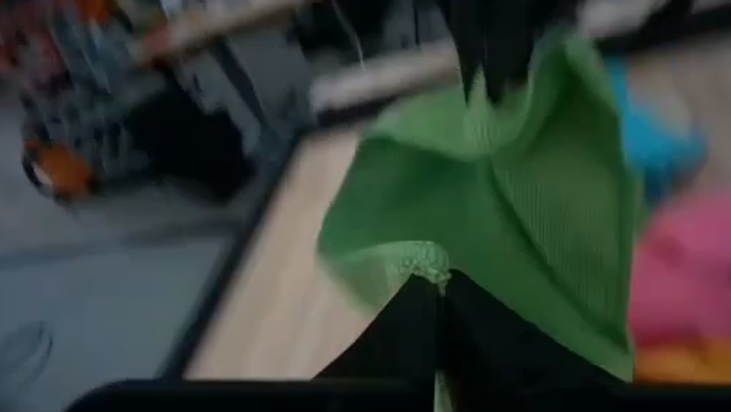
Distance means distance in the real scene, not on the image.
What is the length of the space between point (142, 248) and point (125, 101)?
776 mm

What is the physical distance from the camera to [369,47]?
242.4 cm

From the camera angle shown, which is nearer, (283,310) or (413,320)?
(413,320)

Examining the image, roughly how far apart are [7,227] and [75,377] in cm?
213.0

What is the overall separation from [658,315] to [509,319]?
241 mm

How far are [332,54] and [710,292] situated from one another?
2.408 meters

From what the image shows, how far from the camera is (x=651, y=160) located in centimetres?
37.0

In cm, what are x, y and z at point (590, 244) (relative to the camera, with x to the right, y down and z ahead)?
(8.2, 1.4, 15.9)

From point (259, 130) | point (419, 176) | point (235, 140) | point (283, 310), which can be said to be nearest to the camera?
point (419, 176)

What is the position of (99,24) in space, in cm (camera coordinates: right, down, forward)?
(-136.4, -93.2, 248.2)

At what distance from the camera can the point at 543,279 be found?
0.156m

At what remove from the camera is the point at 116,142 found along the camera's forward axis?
9.694 feet

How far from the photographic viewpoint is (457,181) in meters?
0.158

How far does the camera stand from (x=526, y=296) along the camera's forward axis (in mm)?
156

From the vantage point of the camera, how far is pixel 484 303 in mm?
83

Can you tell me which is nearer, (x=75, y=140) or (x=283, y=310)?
(x=283, y=310)

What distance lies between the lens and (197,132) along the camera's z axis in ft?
8.015

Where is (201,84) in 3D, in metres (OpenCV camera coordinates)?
(-0.963, -0.718, 2.803)

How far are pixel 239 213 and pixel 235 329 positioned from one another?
1.956 metres

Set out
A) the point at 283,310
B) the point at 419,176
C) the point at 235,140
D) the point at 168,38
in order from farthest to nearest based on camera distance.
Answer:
the point at 235,140, the point at 168,38, the point at 283,310, the point at 419,176

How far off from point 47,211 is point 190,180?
1632 mm

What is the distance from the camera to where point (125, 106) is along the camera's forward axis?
93.40 inches

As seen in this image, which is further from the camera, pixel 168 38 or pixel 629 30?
pixel 168 38
